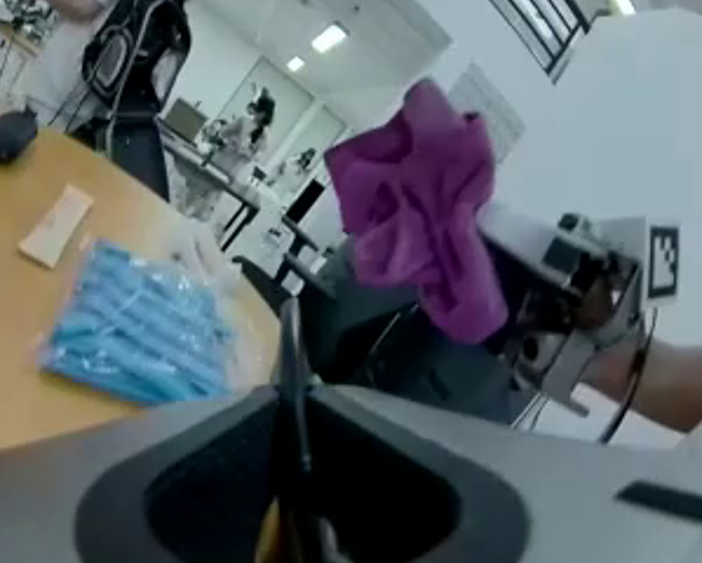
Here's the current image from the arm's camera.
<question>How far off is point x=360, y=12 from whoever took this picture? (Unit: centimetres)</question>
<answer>Maybe 281.5 centimetres.</answer>
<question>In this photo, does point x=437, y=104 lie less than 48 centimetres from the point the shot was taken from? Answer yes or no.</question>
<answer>Yes.</answer>
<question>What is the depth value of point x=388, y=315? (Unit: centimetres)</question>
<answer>Somewhere near 137.8 centimetres.</answer>
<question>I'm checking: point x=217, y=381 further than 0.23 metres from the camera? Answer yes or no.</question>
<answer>Yes.</answer>
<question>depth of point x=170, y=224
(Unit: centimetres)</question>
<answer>Maybe 65.9 centimetres.</answer>
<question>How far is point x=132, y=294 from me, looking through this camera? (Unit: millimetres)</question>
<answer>That's 364 millimetres.</answer>
